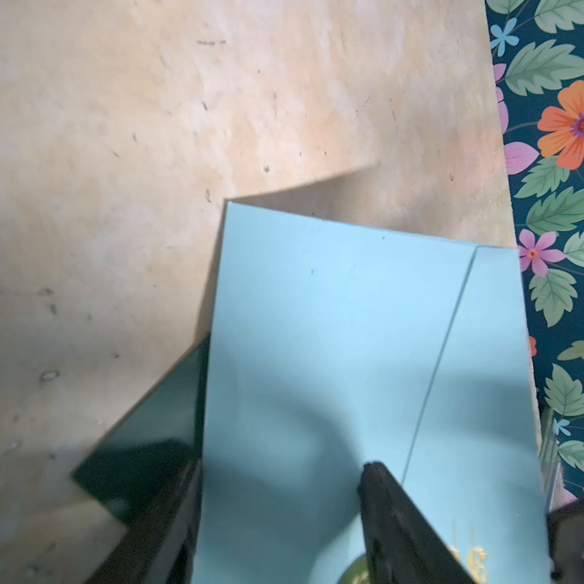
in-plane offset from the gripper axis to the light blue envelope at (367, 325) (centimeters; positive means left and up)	-2.4, 3.6
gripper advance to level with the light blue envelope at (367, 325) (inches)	0.8
